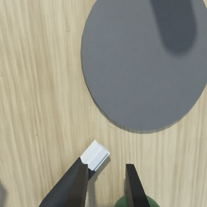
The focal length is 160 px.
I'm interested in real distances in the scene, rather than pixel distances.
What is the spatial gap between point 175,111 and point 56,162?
0.308ft

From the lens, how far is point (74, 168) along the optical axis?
0.322 feet

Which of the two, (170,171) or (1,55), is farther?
(170,171)

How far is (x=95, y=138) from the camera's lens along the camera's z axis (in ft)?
0.358

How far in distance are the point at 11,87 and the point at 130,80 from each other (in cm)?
7.1

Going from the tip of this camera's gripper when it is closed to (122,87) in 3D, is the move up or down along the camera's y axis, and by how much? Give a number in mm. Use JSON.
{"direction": "up", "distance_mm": 48}

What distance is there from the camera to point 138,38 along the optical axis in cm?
10.1

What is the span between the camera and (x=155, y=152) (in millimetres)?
130

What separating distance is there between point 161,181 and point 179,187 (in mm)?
24

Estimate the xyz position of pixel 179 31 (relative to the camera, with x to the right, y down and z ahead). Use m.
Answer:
(0.052, -0.049, 0.110)

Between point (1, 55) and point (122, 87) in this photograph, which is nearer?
point (1, 55)

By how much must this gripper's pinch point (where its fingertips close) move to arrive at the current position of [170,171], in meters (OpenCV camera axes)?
(0.056, 0.021, 0.048)

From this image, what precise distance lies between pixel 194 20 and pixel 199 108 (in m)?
0.069

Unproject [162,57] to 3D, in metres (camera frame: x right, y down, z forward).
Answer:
(0.041, -0.032, 0.109)

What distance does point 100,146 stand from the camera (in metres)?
0.100

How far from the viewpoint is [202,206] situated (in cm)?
16.5

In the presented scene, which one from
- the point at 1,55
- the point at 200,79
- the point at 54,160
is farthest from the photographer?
the point at 200,79

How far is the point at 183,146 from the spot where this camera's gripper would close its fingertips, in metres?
0.083

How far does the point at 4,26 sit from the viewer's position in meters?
0.080

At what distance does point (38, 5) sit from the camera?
0.273 feet

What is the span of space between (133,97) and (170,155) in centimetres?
6.7

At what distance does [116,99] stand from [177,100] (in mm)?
51

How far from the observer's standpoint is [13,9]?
0.080m

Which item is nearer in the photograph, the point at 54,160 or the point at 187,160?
the point at 54,160

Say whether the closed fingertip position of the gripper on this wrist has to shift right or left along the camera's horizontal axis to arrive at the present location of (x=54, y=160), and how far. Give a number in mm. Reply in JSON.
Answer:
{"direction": "left", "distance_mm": 33}

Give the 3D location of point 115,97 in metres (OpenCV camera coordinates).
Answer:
(0.008, -0.004, 0.104)

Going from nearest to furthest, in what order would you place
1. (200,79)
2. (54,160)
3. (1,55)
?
(1,55) < (54,160) < (200,79)
